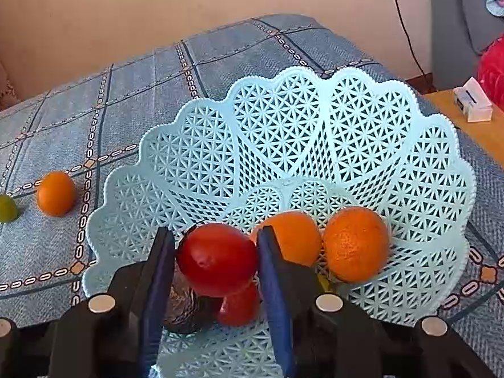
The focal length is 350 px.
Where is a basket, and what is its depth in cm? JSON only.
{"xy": [293, 140], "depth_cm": 25.5}
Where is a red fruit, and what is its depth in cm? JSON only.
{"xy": [217, 256], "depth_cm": 11.0}
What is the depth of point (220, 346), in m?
0.156
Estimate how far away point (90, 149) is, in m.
0.365
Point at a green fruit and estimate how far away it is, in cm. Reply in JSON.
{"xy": [4, 209], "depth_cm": 29.9}
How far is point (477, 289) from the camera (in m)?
0.143
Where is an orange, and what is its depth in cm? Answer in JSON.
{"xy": [356, 238], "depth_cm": 15.5}
